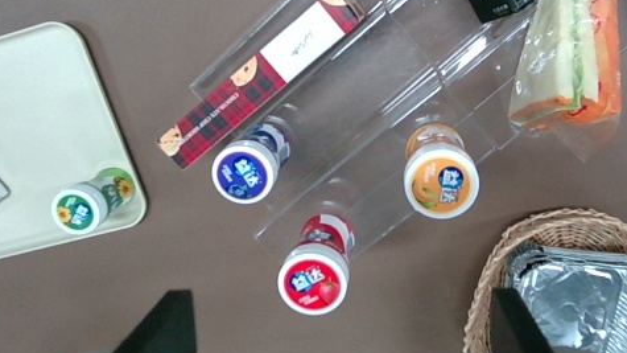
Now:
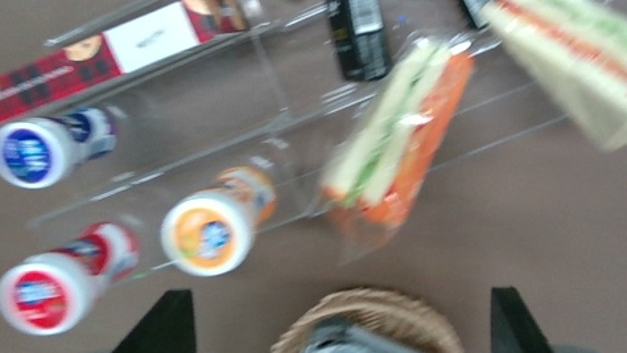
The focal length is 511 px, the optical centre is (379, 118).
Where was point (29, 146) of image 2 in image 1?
[241, 166]
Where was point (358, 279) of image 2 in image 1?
[526, 208]
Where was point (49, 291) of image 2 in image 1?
[316, 275]
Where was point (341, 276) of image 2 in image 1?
[510, 211]
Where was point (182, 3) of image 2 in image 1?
[321, 1]
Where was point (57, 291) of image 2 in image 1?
[322, 273]
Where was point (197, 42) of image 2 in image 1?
[343, 33]
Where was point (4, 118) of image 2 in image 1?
[195, 157]
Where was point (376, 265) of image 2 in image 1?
[540, 190]
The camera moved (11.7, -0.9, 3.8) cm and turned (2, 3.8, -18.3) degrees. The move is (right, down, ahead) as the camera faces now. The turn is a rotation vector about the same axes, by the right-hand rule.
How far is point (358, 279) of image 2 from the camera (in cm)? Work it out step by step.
Match in image 1: (526, 208)
Lens distortion: small
Without the rotation = (526, 208) rotated by (-2, -3.8, 18.3) degrees = (454, 261)
Disparity in x = 454 - 358 = 96 px
Pixels from centre = 454 - 379 = 75 px
Depth = (focal length * move right - pixels from centre * move ahead) / disparity = (511 * 11.7 - 75 * 3.8) / 96 = (5978.7 - 285) / 96 = 5693.7 / 96 = 59.3 cm
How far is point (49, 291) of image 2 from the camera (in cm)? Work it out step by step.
Match in image 1: (316, 275)
Lens distortion: small
Without the rotation = (316, 275) rotated by (-2, -3.8, 18.3) degrees = (231, 263)
Disparity in x = 231 - 49 = 182 px
Pixels from centre = 231 - 379 = -148 px
Depth = (focal length * move right - pixels from centre * move ahead) / disparity = (511 * 11.7 - (-148) * 3.8) / 182 = (5978.7 - (-562.4)) / 182 = 6541.1 / 182 = 35.9 cm
